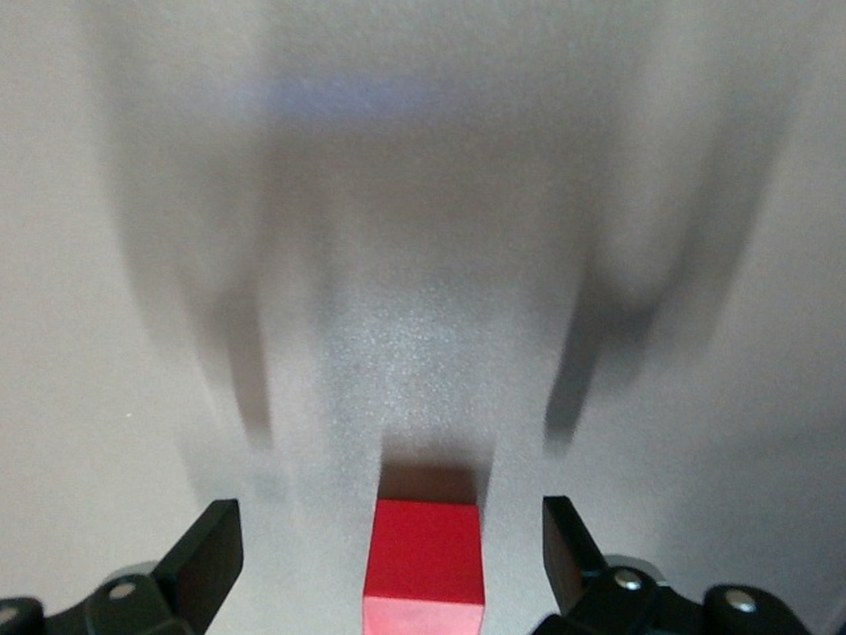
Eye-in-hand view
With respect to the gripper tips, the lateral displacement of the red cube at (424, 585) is 1 centimetre to the right.
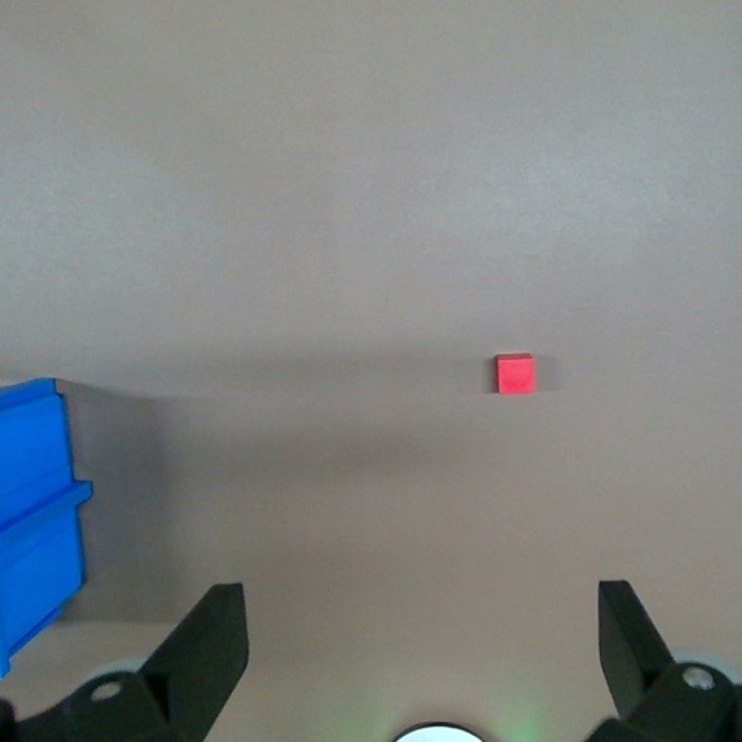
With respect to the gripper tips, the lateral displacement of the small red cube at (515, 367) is 7 centimetres to the right.
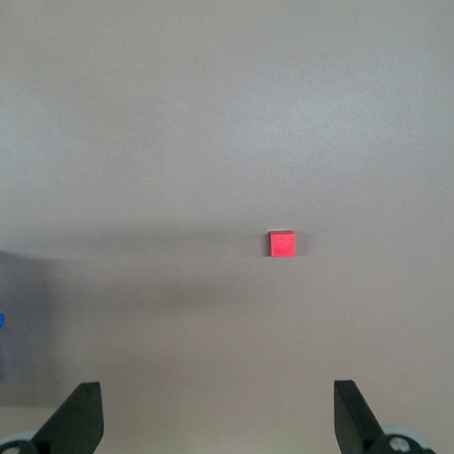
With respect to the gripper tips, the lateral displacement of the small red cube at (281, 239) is 7 centimetres to the right.
